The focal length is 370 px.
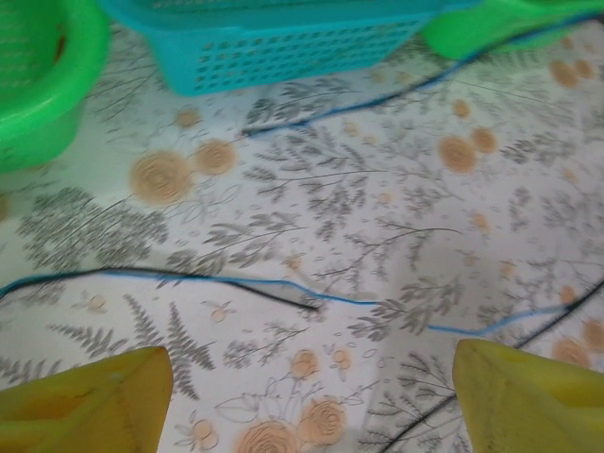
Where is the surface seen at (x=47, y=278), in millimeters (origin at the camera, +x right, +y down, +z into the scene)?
(-155, 31, 220)

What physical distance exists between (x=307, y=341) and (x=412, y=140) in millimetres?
202

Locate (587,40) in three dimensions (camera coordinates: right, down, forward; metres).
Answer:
(0.363, -0.241, 0.469)

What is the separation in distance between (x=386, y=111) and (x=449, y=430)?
263 millimetres

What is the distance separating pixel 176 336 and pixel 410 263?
0.18 meters

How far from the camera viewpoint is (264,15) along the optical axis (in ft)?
0.63

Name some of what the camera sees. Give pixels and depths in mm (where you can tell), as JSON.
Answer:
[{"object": "flowered table", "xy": [396, 189], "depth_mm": 312}, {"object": "loose cable", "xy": [237, 281]}]

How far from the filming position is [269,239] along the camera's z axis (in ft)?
0.88

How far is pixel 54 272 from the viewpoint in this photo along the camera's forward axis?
0.22 meters

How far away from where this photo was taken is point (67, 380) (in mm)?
74

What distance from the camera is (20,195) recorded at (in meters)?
0.23

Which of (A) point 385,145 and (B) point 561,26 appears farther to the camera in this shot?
(B) point 561,26

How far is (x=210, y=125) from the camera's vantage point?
0.28m

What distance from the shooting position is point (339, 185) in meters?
0.30

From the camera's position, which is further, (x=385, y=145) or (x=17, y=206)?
(x=385, y=145)

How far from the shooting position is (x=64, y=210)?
0.23m

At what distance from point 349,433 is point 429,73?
0.33m

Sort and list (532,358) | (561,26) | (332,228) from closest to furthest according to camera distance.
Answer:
(532,358), (332,228), (561,26)
